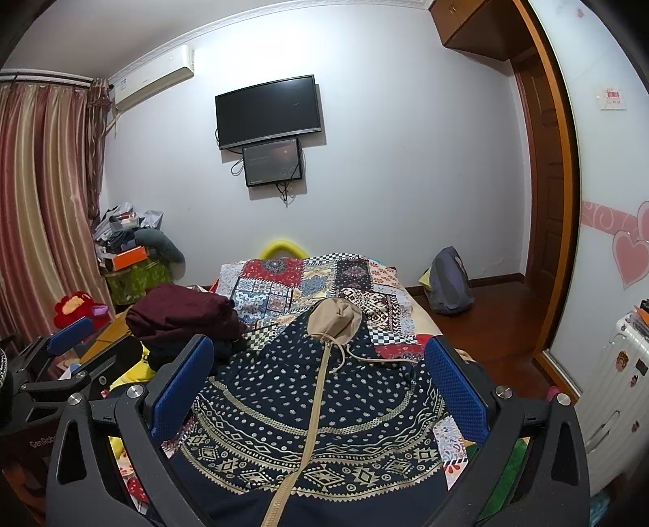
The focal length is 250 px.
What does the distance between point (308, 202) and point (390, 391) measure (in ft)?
4.74

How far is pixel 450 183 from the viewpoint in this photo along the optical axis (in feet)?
5.15

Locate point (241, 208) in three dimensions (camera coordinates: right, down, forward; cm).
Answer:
(-55.0, -43.7, 173.3)

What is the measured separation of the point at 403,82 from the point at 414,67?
18.8 centimetres

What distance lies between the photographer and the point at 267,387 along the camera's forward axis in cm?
47.0

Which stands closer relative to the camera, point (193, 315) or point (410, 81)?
point (193, 315)

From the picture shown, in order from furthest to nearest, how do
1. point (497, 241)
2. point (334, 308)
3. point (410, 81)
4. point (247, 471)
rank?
point (497, 241) > point (410, 81) > point (334, 308) > point (247, 471)

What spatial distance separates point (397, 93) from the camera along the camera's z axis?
1.38m

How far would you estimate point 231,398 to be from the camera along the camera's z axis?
0.43 metres

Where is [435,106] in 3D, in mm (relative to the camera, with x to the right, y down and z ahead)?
(856, -1171, 1382)

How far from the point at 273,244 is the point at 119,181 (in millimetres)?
1643

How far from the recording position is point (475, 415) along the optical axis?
0.06 meters

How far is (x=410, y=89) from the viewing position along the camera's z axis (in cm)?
136.0

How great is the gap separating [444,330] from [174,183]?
222.6cm

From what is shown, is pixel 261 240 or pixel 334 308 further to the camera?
pixel 261 240

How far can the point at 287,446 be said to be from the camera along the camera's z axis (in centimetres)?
29.6

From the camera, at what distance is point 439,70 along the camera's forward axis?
4.171 ft

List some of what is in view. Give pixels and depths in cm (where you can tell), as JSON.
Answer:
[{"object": "grey backpack", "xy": [450, 284], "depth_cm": 152.3}, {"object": "white suitcase", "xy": [613, 385]}]
